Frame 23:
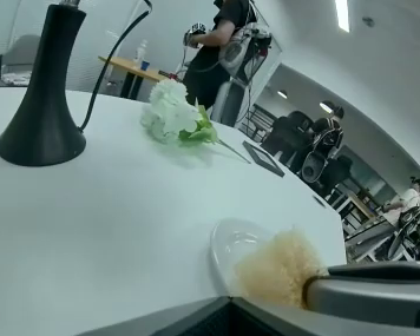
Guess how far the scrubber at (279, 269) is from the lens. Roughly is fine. The depth is 3 inches.
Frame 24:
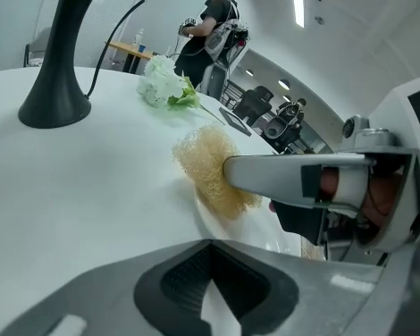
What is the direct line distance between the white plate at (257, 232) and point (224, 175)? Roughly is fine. Around 4 inches, point to point.
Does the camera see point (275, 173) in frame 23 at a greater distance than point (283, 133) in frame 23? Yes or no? No.
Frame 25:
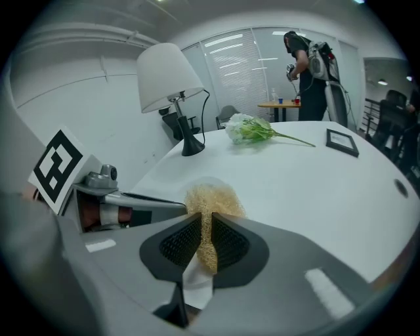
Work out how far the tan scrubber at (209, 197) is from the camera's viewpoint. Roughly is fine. 5 inches, roughly.
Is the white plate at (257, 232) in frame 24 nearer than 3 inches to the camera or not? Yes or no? No.
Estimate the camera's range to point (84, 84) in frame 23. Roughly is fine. Roughly 63 inches from the viewpoint.
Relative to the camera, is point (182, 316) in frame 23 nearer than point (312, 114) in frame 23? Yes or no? Yes.
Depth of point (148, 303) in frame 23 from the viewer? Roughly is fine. The depth is 3 inches.
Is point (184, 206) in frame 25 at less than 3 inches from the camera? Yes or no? No.
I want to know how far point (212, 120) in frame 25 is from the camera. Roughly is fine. Estimated at 85 inches.
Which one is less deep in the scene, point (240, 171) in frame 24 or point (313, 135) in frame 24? Point (240, 171) in frame 24 is closer to the camera.
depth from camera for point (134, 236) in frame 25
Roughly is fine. The camera is 2 inches from point (134, 236) in frame 25.
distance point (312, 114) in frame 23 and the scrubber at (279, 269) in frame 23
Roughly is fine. Somewhere around 159 inches.
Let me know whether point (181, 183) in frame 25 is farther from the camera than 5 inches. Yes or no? Yes.
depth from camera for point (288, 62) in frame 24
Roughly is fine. Looks like 100 inches.
